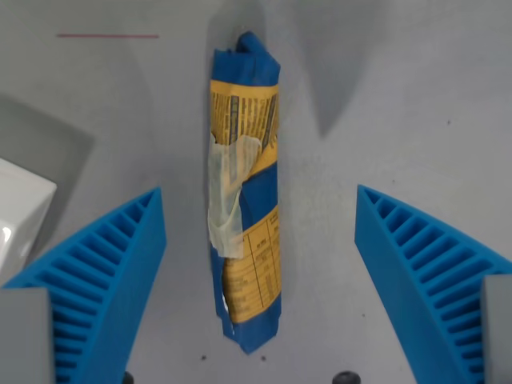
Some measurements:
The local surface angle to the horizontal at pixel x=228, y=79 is 56°.
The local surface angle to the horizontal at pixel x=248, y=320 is 25°.
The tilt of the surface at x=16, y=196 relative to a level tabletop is 88°.
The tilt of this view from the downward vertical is 24°.
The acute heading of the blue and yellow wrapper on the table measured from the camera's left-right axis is 88°.
